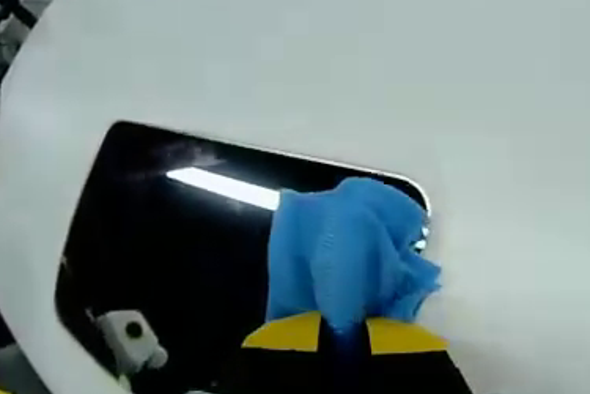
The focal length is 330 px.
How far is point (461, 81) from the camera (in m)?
0.161
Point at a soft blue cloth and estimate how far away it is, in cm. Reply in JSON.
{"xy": [345, 260], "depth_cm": 10.6}
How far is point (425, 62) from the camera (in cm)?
17.1
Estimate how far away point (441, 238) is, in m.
0.136
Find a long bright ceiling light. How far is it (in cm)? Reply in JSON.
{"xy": [243, 191], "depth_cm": 16.3}
